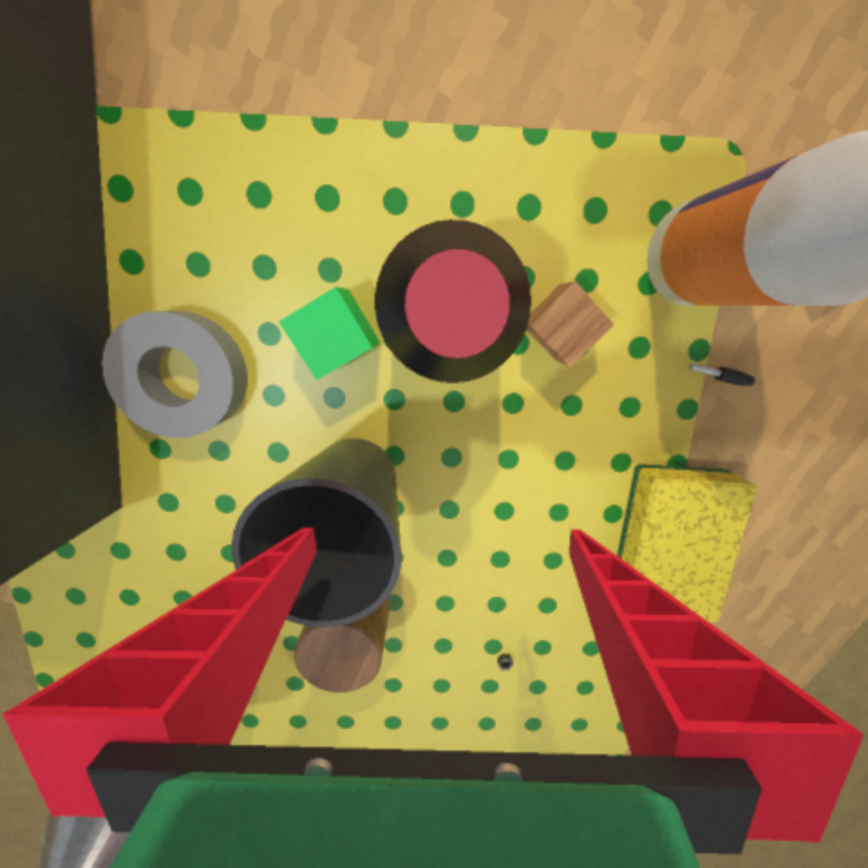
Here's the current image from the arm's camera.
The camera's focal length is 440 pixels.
1. How far must the jaws travel forward to reach the level of the point at (46,129), in mm? Number only.
70
2. Need to align with the cylinder: what's my horizontal and vertical correction, in mm? Number only. Count right and down as positive.
[-58, 103]
3. How far in the gripper's pointing direction does the block at pixel (330,331) lie beyond the fingertips, in mm? Number only.
71
4. What's the along-axis gap between the gripper tips and the cup, in mm? Number only.
76
5. Forward distance along the tool axis, fingertips to the sponge at pixel (686,530), in mm? Number only.
83
6. Alignment to the roll of tape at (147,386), two components please: lateral and vertical. (Unit: mm) Number only. Use signs: + is right and down.
[-162, -39]
